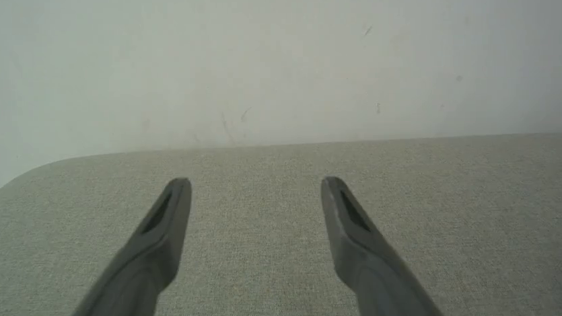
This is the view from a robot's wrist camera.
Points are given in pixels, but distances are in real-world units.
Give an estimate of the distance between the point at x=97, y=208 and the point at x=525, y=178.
Roughly 431 mm.
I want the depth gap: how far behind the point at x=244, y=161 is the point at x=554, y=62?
Roughly 132 mm.
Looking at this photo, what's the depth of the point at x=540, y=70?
Roughly 543 mm.
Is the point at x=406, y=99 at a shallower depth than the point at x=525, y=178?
No.
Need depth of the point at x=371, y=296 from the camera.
Roughly 72 mm.
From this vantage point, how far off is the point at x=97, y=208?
Roughly 341 mm.
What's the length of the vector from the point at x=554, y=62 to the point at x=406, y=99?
Roughly 243 mm.
